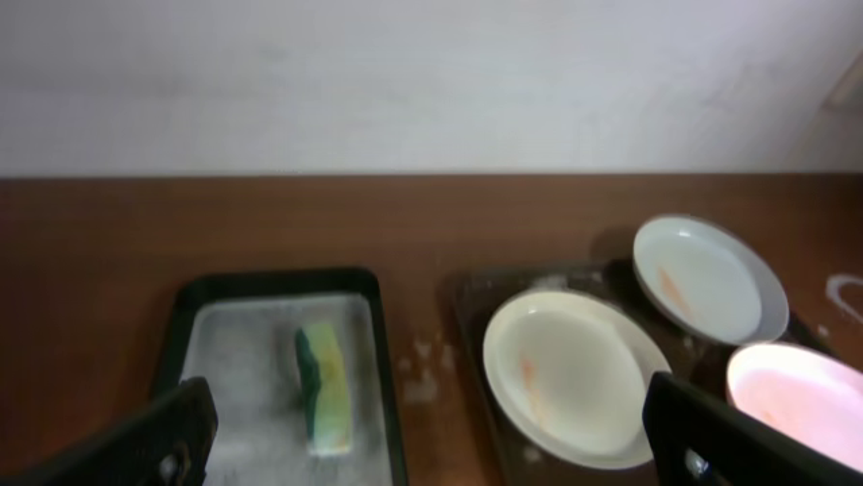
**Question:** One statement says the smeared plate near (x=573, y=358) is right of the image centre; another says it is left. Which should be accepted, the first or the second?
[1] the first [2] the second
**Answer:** 1

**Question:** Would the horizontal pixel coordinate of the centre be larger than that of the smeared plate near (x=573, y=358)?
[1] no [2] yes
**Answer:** 1

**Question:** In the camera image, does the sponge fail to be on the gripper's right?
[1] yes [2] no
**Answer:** 1

